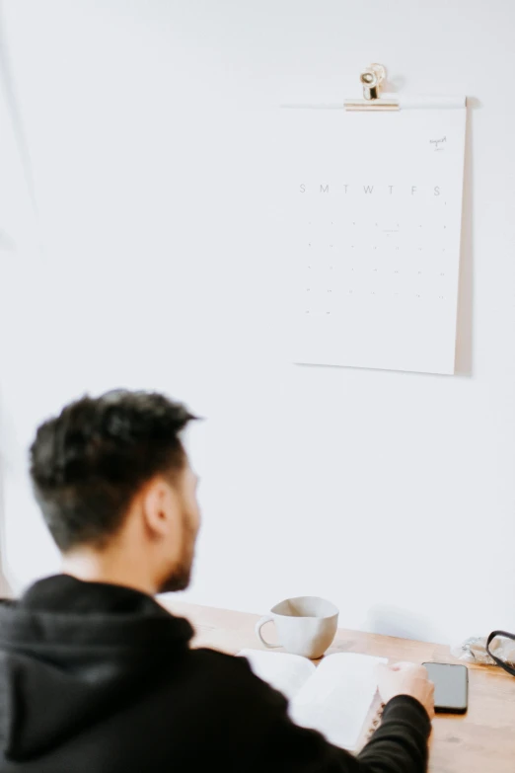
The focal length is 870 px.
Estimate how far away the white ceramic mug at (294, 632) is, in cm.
144.9
